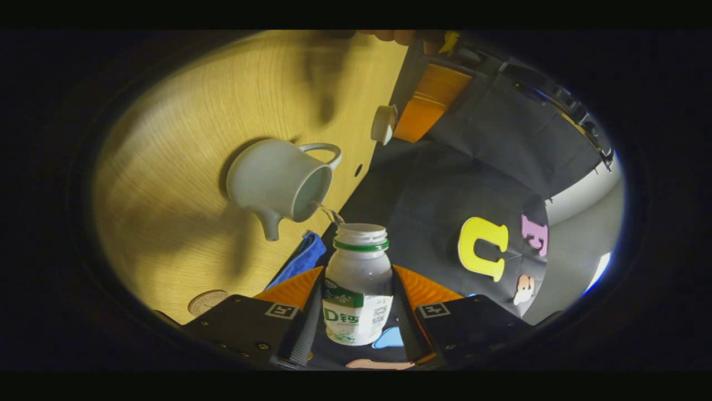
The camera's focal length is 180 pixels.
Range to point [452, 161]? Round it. Approx. 30 inches
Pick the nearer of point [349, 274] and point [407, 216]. Point [349, 274]
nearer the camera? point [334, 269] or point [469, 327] Point [469, 327]
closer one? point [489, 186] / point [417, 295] Point [417, 295]
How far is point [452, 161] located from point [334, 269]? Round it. Approx. 34 inches
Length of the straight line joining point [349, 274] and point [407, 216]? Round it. Approx. 23 inches
